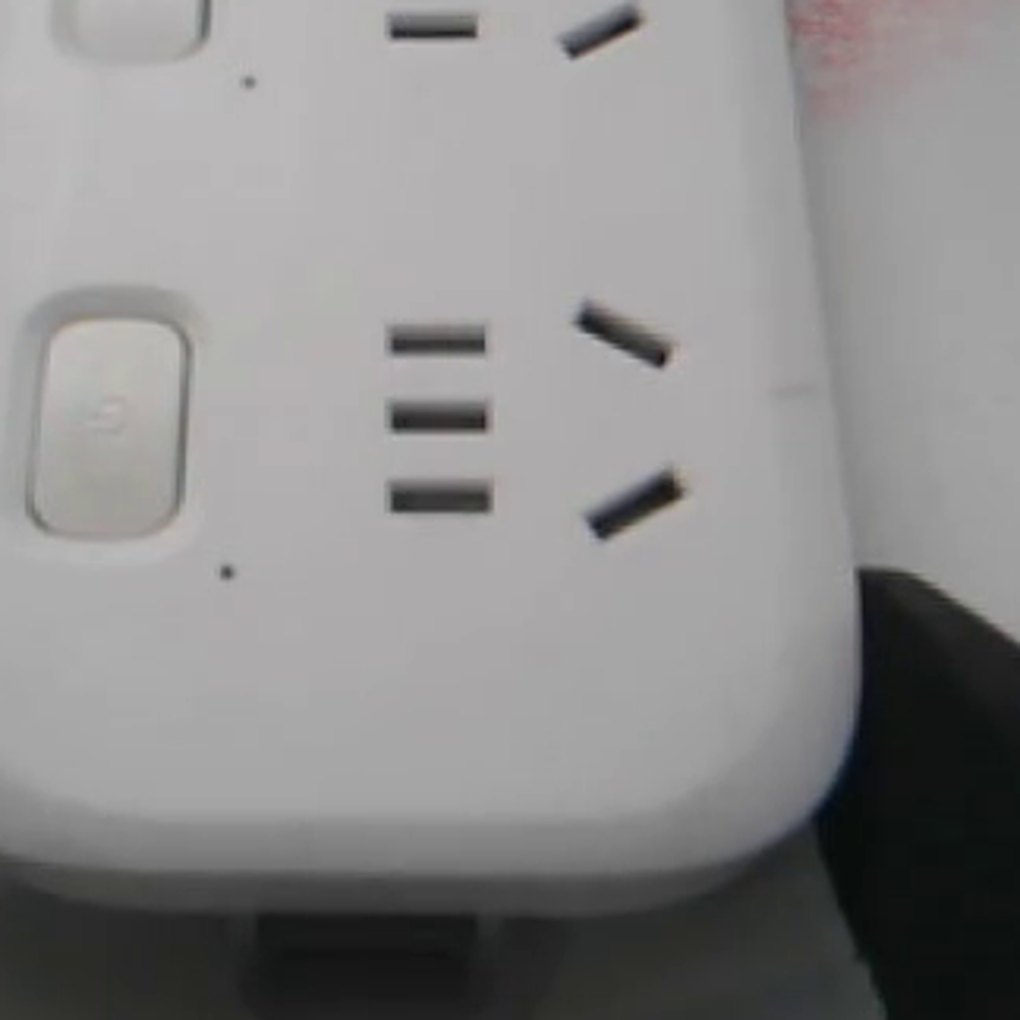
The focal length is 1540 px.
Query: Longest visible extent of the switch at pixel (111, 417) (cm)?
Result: about 1.6cm
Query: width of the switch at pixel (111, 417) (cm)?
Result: about 1.0cm
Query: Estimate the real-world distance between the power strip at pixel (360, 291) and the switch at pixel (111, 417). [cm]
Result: about 2.0cm
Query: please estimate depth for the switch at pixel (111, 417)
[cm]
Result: about 10.9cm
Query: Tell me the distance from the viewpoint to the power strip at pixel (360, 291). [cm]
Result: about 11.2cm
